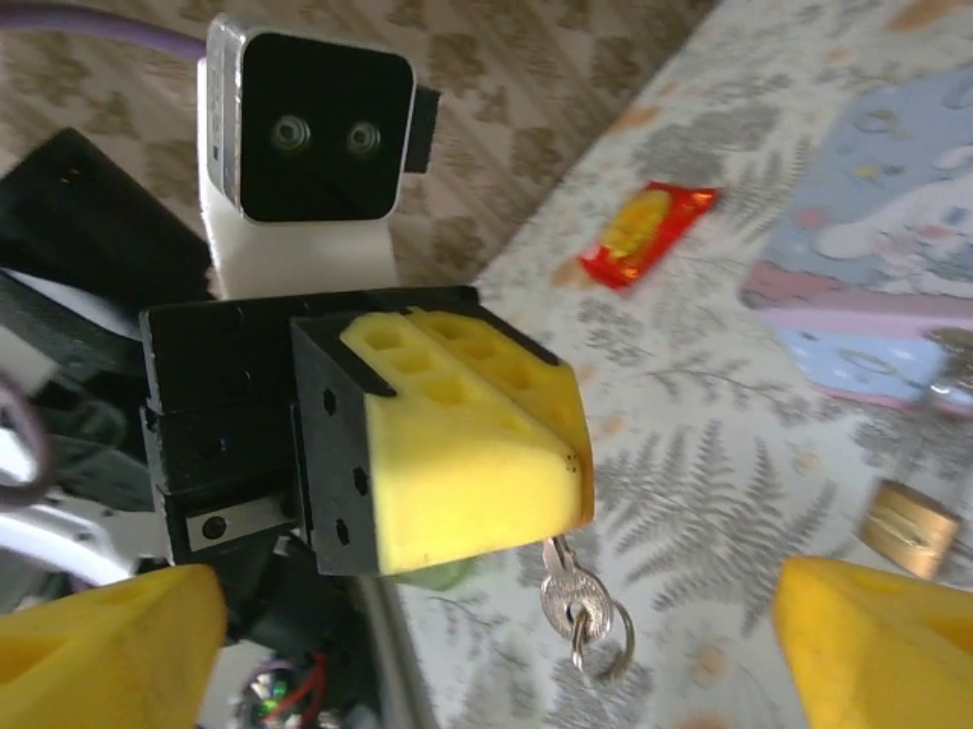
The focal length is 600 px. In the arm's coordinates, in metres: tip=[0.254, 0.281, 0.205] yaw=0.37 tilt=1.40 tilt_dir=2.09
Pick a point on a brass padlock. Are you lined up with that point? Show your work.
Brass padlock: pixel (908, 526)
Where the gripper would land if it went straight down: (577, 637)
Offset right in the picture ≈ 0.051 m
Offset up in the picture ≈ 0.080 m
Picture right, in the arm's axes = (cos(yaw), sin(yaw)) = (cos(0.37), sin(0.37)) = (0.932, 0.362)
Picture up, in the arm's axes = (-sin(yaw), cos(yaw)) = (-0.362, 0.932)
Move = offset right · picture right + offset up · picture up = 0.051 · (0.932, 0.362) + 0.080 · (-0.362, 0.932) = (0.019, 0.093) m
Goal = tip + move = (0.254, 0.281) + (0.019, 0.093) = (0.273, 0.374) m
Length of the move = √(0.019² + 0.093²) = 0.095 m
Lined up (within 0.02 m)? 0.095 ≥ 0.02, so no
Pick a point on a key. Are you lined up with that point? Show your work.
Key: pixel (566, 580)
Where the gripper would land if it went straight down: (577, 637)
Offset right in the picture ≈ 0.001 m
Offset up in the picture ≈ 0.009 m
Picture right, in the arm's axes = (cos(yaw), sin(yaw)) = (cos(0.37), sin(0.37)) = (0.932, 0.362)
Picture up, in the arm's axes = (-sin(yaw), cos(yaw)) = (-0.362, 0.932)
Move = offset right · picture right + offset up · picture up = 0.001 · (0.932, 0.362) + 0.009 · (-0.362, 0.932) = (-0.002, 0.009) m
Goal = tip + move = (0.254, 0.281) + (-0.002, 0.009) = (0.252, 0.290) m
Length of the move = √((-0.002)² + 0.009²) = 0.009 m
Lined up (within 0.02 m)? 0.009 < 0.02, so yes
